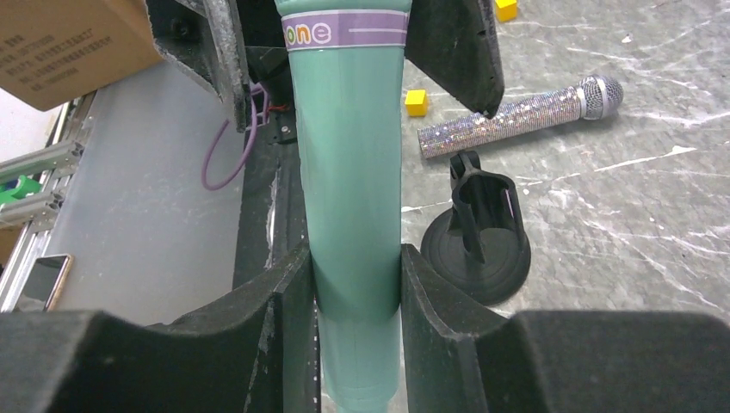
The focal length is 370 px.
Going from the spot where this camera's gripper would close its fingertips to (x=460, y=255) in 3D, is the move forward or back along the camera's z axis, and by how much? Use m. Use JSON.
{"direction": "forward", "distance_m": 0.246}

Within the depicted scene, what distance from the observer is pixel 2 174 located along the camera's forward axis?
0.75 metres

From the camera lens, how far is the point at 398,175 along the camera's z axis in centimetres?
12.0

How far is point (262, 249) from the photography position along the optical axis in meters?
0.49

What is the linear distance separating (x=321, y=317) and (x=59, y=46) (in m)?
0.92

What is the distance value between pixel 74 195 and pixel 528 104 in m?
0.77

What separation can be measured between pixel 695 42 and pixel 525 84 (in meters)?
0.20

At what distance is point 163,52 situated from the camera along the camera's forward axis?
0.14 m

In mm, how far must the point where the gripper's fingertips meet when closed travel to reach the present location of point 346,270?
27

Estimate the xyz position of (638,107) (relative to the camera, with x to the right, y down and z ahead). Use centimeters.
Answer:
(31.1, -11.3, 43.2)

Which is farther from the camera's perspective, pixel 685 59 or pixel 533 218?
pixel 685 59

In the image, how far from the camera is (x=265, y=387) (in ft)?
0.25

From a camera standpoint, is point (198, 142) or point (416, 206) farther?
point (198, 142)

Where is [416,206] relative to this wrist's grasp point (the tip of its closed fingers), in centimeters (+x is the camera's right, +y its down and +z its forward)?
(6.0, -1.7, 30.9)

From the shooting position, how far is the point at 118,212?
61.3cm

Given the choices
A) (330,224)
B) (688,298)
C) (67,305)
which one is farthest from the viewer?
(67,305)

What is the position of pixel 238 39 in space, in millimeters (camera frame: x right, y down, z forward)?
(-37, -46, 102)

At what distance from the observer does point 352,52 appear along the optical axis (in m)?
0.10

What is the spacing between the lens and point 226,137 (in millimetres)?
618

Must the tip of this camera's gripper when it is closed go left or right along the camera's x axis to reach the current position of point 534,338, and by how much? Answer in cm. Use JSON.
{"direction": "right", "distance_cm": 2.0}

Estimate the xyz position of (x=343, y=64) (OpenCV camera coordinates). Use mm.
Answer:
(-8, -38, 100)

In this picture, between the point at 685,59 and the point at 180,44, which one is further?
the point at 685,59

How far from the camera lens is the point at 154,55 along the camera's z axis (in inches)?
30.36

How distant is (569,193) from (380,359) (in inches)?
13.88

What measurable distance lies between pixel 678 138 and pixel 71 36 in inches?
39.59

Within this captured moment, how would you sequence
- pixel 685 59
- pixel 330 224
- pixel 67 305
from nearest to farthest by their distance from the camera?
pixel 330 224 → pixel 685 59 → pixel 67 305

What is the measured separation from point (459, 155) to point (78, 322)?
0.24 meters
